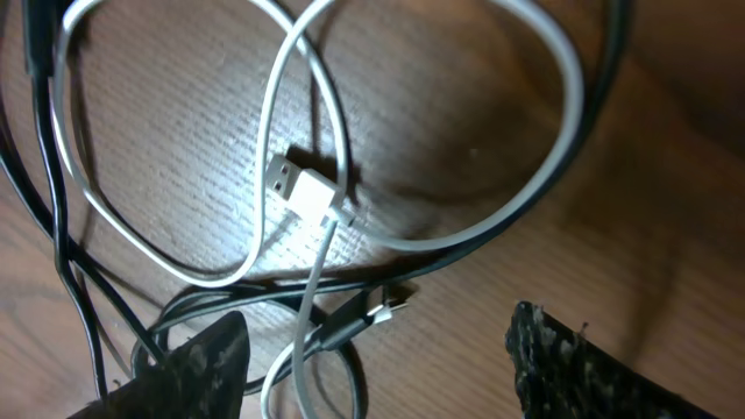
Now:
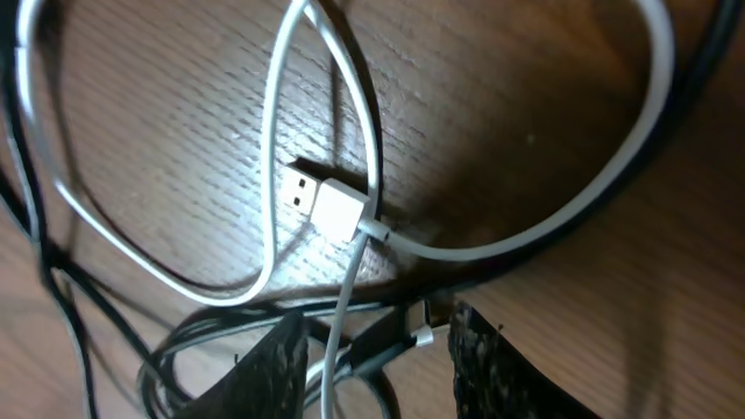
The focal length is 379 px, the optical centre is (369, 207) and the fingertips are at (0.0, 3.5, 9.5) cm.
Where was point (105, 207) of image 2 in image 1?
[112, 200]
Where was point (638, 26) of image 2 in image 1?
[552, 66]
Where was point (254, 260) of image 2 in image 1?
[243, 248]
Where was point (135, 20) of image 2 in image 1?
[153, 42]
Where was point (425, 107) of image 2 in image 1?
[389, 125]
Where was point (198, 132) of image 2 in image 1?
[200, 136]
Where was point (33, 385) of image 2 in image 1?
[33, 365]
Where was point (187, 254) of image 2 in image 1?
[184, 242]
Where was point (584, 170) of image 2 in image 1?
[516, 180]
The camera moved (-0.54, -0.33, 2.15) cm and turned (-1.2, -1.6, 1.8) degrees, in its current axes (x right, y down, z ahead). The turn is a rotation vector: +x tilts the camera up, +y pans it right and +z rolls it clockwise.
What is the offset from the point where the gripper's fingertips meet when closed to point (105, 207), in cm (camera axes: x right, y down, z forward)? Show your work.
Match in image 1: (112, 200)
Lens distortion: small
Without the rotation = (112, 200) rotated by (1.2, 1.6, -1.8) degrees = (127, 200)
Shift in x = 127 − 105 = 22 px
Pixels from centre = 127 − 369 = -242 px
Depth = (focal length × move right − pixels from centre × move ahead) ÷ shift = (379 × (-0.54) − (-242) × 2.15) ÷ 22 = (-204.66 − (-520.3)) ÷ 22 = 315.64 ÷ 22 = 14.3 cm
Right of the camera = (x − centre x) × depth ÷ focal length = (105 − 369) × 14.3 ÷ 379 = -10.0 cm
Down from the camera = (y − centre y) × depth ÷ focal length = (207 − 207) × 14.3 ÷ 379 = 0.0 cm
From the fingertips = (right, down, depth) − fingertips = (-10.0, 0.0, 14.3) − (0.0, 3.5, 9.5) = (-10.0, -3.5, 4.8) cm
Would closing now pinch that exact spot? no
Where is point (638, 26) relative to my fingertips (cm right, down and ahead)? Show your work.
Match in image 1: (552, 66)
Lens distortion: small
Without the rotation = (552, 66) rotated by (1.2, 1.6, -1.8) degrees = (562, 49)
Shift in x = 562 − 638 = -76 px
Pixels from centre = 562 − 369 = 193 px
Depth = (focal length × move right − pixels from centre × move ahead) ÷ shift = (379 × (-0.54) − 193 × 2.15) ÷ (-76) = (-204.66 − 414.95) ÷ (-76) = -619.61 ÷ (-76) = 8.2 cm
Right of the camera ≈ 5.9 cm
Down from the camera ≈ -4.0 cm
From the fingertips = (right, down, depth) − fingertips = (5.9, -4.0, 8.2) − (0.0, 3.5, 9.5) = (5.9, -7.5, -1.3) cm
Would closing now pinch that exact spot? no
